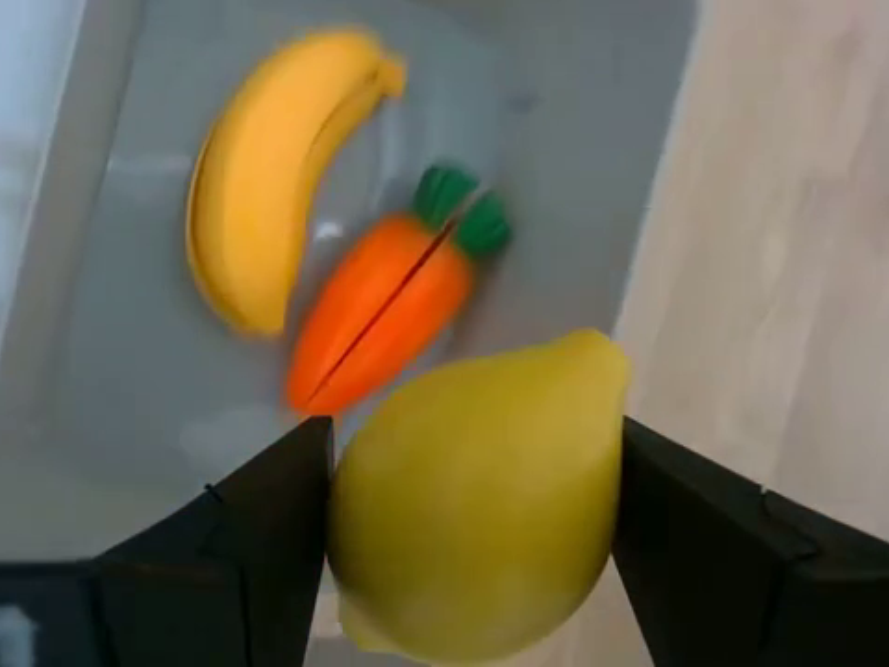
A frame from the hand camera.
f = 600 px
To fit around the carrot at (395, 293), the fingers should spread 0.04 meters.
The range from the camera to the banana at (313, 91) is 0.16 meters.
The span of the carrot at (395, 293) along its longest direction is 0.09 meters.
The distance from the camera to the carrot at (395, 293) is 0.18 meters.
